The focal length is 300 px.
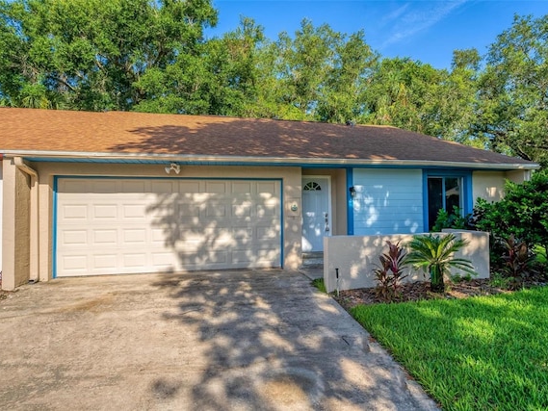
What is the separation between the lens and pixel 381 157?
738 cm

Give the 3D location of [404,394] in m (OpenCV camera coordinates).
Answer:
(1.15, 1.66, 2.64)

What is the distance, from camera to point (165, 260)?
6.96 metres

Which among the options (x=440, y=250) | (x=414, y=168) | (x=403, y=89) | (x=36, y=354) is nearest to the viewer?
(x=36, y=354)

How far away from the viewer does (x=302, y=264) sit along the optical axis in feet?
24.7

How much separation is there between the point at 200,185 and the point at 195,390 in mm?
5015

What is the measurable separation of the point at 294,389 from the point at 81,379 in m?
2.08

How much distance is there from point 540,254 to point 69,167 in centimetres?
1130

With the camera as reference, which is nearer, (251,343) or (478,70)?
(251,343)

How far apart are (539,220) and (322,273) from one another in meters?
4.28

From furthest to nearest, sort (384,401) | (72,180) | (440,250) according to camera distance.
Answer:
1. (72,180)
2. (440,250)
3. (384,401)

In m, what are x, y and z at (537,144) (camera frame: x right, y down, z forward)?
(14.50, -3.33, 16.43)

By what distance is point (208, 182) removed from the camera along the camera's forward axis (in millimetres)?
7147

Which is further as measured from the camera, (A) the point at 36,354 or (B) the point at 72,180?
(B) the point at 72,180

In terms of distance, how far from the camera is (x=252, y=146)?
7.29m

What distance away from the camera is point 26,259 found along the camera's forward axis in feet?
19.6

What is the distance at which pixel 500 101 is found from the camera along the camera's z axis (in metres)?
17.5

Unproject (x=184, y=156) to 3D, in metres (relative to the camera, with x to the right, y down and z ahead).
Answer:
(-1.86, -1.02, 6.22)

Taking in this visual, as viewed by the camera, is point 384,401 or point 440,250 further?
point 440,250

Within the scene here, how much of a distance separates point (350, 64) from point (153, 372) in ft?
84.8

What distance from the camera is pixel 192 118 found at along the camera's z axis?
392 inches

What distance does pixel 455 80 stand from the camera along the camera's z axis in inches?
803

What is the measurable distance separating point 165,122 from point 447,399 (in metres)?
9.10
